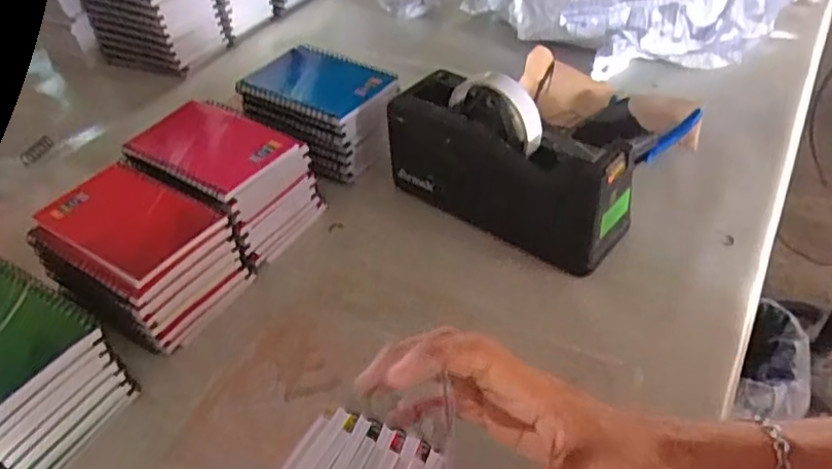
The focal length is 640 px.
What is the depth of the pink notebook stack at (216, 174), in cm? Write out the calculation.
Edges: (171, 112), (305, 230)
Real size: about 15.5 cm
Apparent size = sqrt((305 - 171)^2 + (230 - 112)^2) = 179 px
Distance = focal length * real size / apparent size = 640 * 15.5 / 179 = 55.4 cm
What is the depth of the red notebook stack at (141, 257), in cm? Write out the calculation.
Edges: (67, 190), (216, 316)
Real size: about 15.0 cm
Apparent size = sqrt((216 - 67)^2 + (316 - 190)^2) = 195 px
Distance = focal length * real size / apparent size = 640 * 15.0 / 195 = 49.2 cm
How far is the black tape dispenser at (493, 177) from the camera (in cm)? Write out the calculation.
Edges: (388, 122), (629, 221)
Real size: about 21.7 cm
Apparent size = sqrt((629 - 388)^2 + (221 - 122)^2) = 261 px
Distance = focal length * real size / apparent size = 640 * 21.7 / 261 = 53.2 cm
